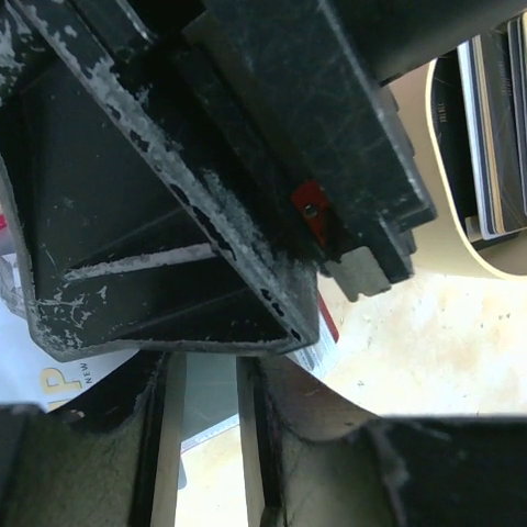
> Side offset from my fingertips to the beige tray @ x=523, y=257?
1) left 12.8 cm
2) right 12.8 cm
2
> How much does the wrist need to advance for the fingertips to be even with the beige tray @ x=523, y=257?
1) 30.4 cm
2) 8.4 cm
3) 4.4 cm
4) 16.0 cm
3
